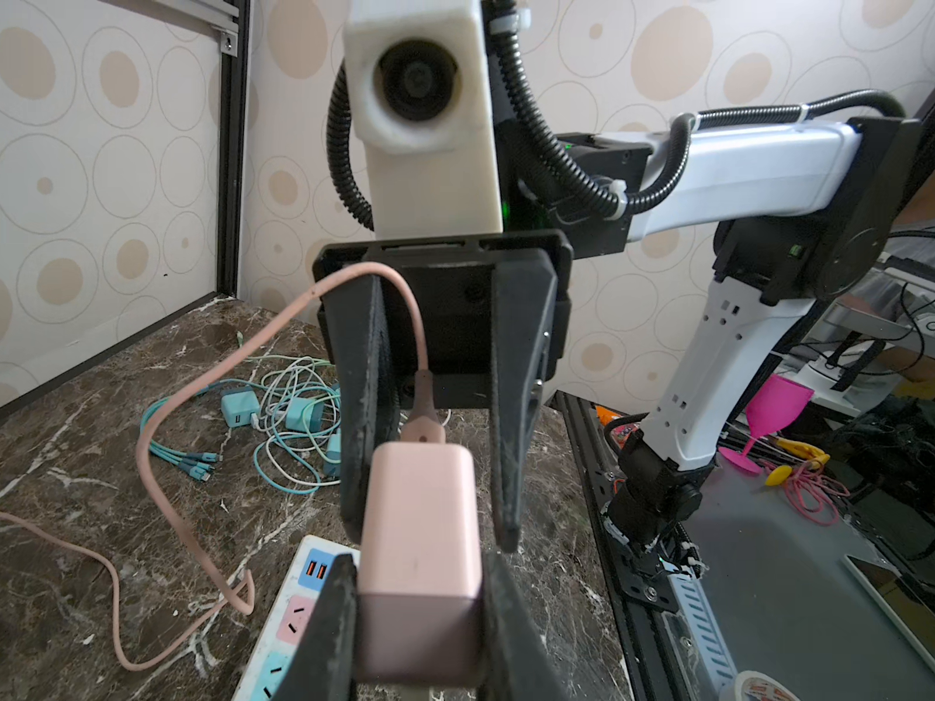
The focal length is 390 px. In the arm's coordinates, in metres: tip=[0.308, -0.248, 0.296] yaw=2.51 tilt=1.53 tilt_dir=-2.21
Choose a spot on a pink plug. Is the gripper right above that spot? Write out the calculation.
Pink plug: pixel (418, 545)
Spot straight below the gripper: (416, 571)
Offset right in the image: about -0.004 m
Offset up in the image: about -0.007 m (measured parallel to the ground, though from here the point appears above the landing spot)
Image right, in the arm's axes = (cos(yaw), sin(yaw)) = (cos(2.51), sin(2.51)) = (-0.807, 0.590)
Image up, in the arm's axes = (-sin(yaw), cos(yaw)) = (-0.590, -0.807)
Move = offset right * image right + offset up * image up = -0.004 * (-0.807, 0.590) + (-0.007) * (-0.590, -0.807) = (0.007, 0.003) m
Target = tip + move = (0.308, -0.248) + (0.007, 0.003) = (0.315, -0.245) m
Distance to move = sqrt(0.007^2 + 0.003^2) = 0.008 m
Lined up (within 0.02 m)? 0.008 < 0.02, so yes
